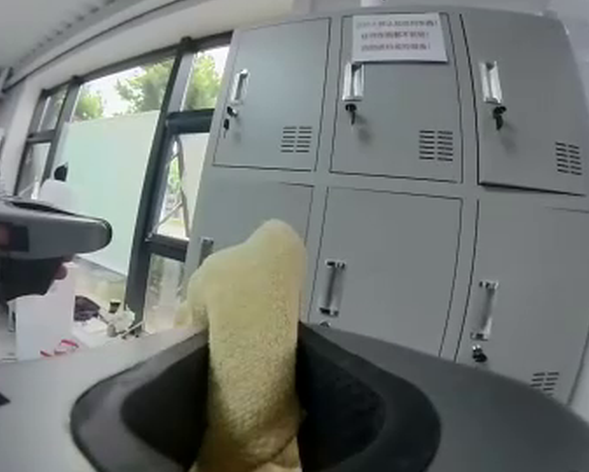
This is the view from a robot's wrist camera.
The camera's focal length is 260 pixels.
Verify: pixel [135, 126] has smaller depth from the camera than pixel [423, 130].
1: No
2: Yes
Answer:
1
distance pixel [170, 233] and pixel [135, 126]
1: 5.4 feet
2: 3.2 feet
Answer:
2
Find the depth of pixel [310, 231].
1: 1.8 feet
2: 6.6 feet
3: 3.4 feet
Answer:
1
